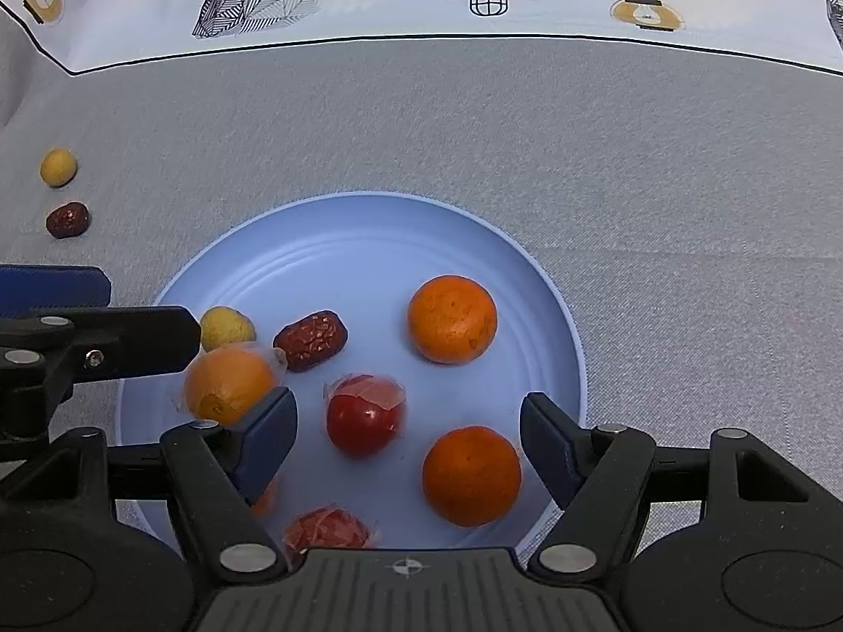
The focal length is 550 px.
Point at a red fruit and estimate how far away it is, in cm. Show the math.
Pixel: (367, 407)
Opposite edges: (365, 375), (365, 457)
Size in the image = 457 - 375 = 82 px
Real size ≈ 3.3 cm
Depth = focal length * real size / size in the image = 550 * 3.3 / 82 = 22.1 cm
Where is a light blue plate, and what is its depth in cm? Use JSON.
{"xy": [355, 256], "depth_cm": 27.2}
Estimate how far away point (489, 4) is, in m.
0.41
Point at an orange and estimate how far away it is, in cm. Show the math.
Pixel: (451, 315)
Opposite edges: (407, 319), (497, 319)
Size in the image = 497 - 407 = 90 px
Real size ≈ 3.8 cm
Depth = focal length * real size / size in the image = 550 * 3.8 / 90 = 23.2 cm
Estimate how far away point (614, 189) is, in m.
0.29
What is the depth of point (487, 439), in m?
0.19
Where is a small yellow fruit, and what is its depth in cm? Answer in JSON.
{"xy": [222, 325], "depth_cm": 23.4}
